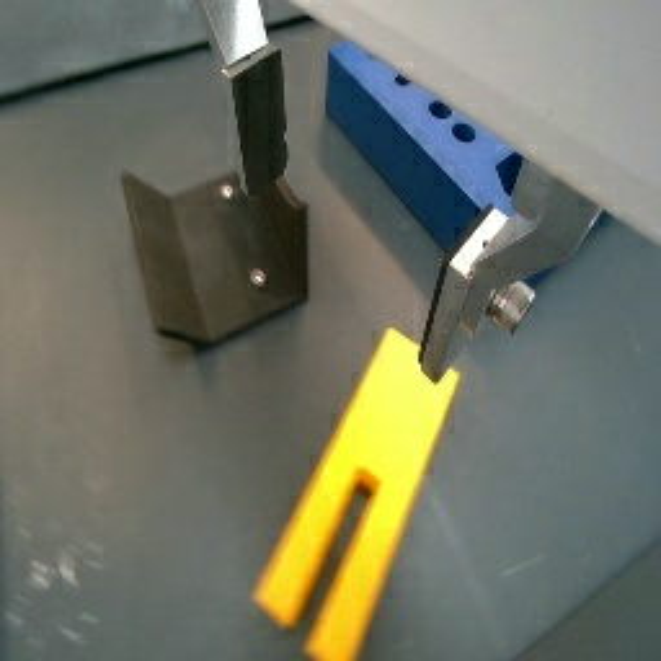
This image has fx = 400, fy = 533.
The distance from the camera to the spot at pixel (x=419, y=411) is 25.0 cm.
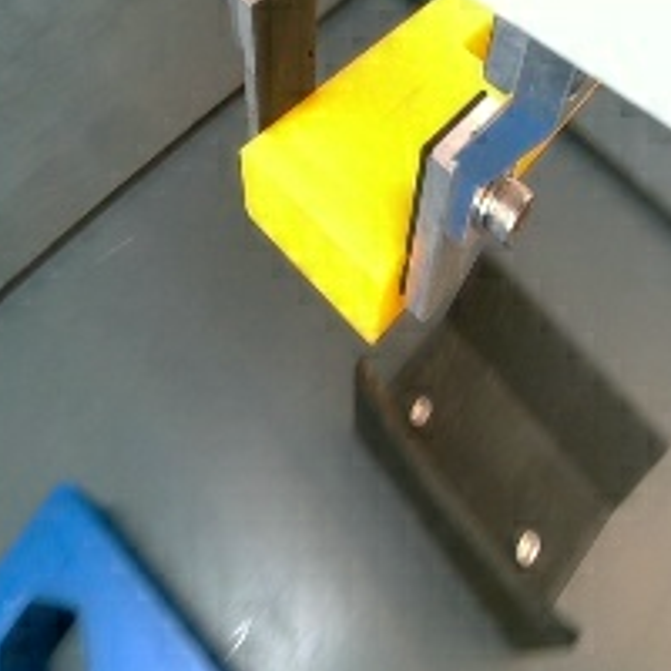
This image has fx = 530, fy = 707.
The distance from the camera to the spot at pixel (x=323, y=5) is 41.1 cm.
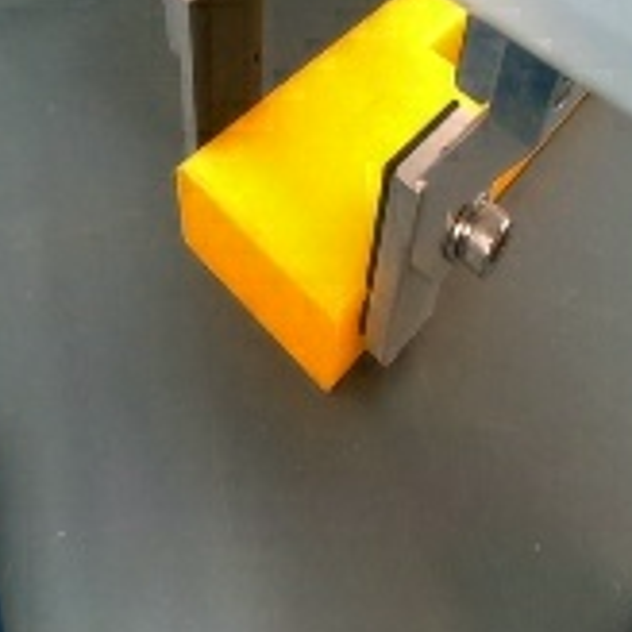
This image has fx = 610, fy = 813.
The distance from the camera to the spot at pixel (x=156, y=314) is 14.8 cm.
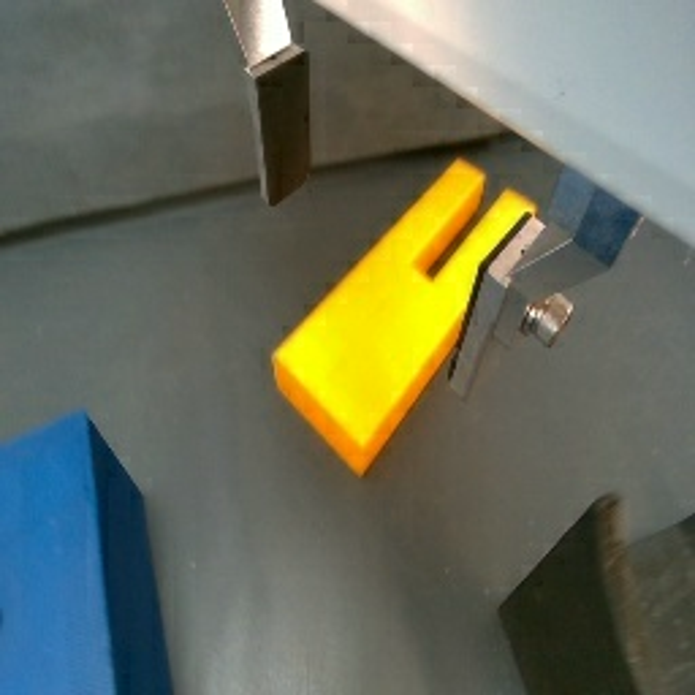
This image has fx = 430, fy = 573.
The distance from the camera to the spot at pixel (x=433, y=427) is 19.2 cm.
